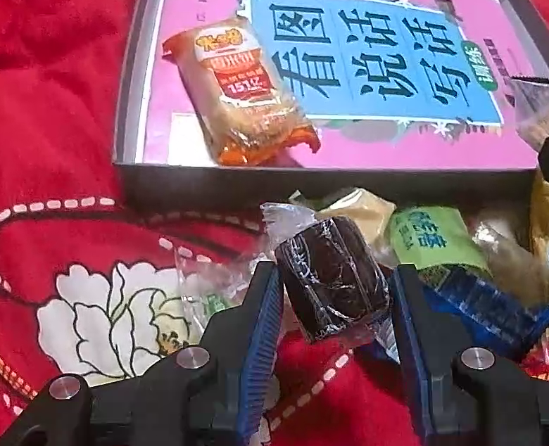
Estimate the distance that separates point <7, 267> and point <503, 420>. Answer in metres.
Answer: 0.178 metres
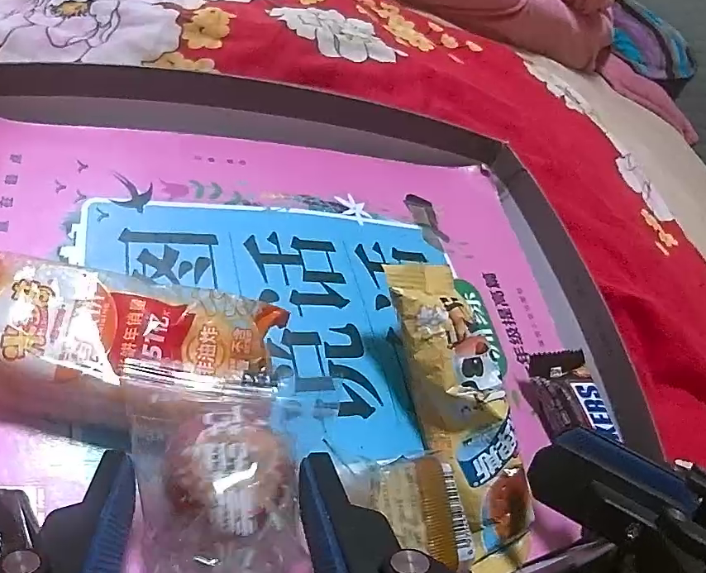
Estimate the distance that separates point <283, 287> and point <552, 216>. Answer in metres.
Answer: 0.170 metres
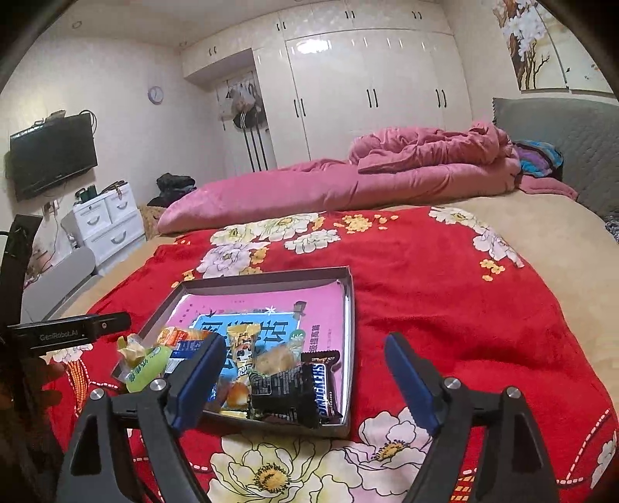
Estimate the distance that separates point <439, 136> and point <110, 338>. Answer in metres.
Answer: 1.160 metres
